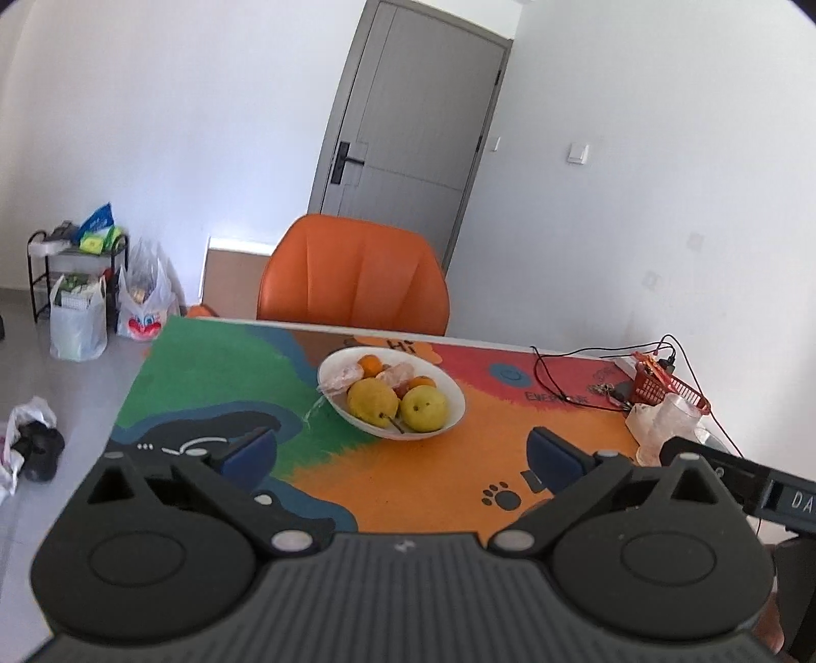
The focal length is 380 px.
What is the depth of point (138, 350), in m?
1.563
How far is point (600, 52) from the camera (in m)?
1.086
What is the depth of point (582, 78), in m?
1.205
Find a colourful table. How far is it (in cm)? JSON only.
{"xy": [434, 484], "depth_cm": 41.2}
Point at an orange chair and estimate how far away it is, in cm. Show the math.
Position in the image: (352, 275)
Edges: (266, 264), (444, 280)
Span in pixels = sqrt((444 - 266)**2 + (280 - 264)**2) = 179 px
Actual span ~ 44.3 cm
Distance from the camera = focal length * actual span / span in pixels = 380 * 44.3 / 179 = 94.0 cm
